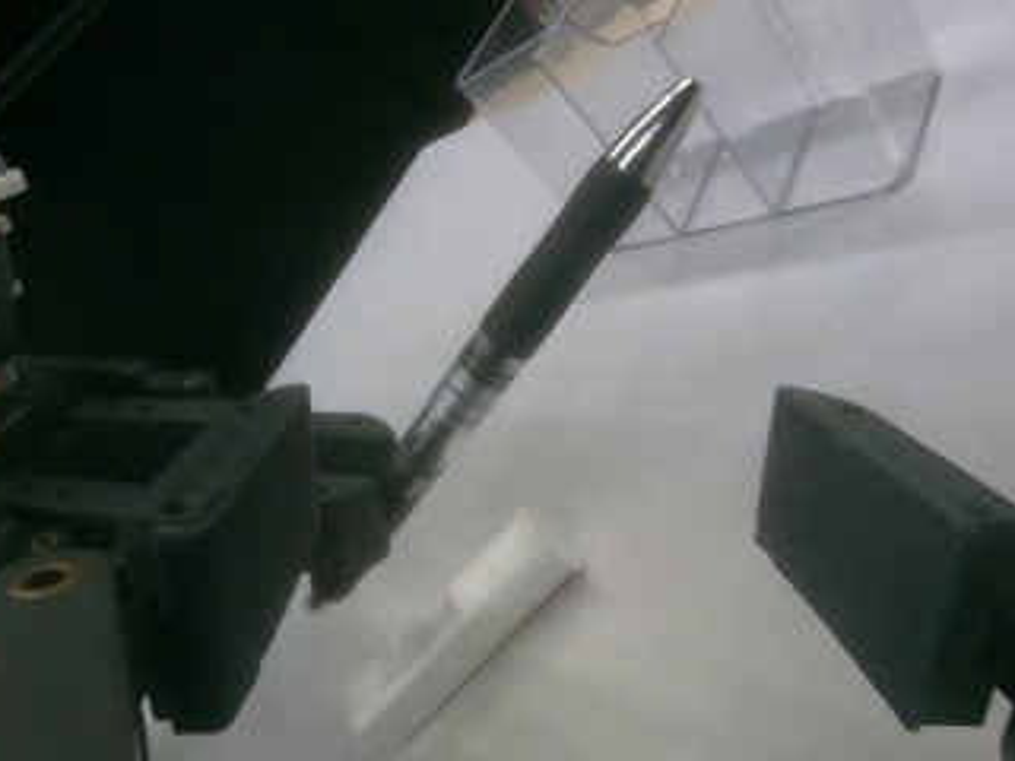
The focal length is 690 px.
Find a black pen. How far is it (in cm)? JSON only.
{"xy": [613, 191], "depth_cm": 11.4}
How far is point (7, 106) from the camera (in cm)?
106.6
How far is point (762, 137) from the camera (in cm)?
22.5
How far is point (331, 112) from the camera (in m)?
1.355
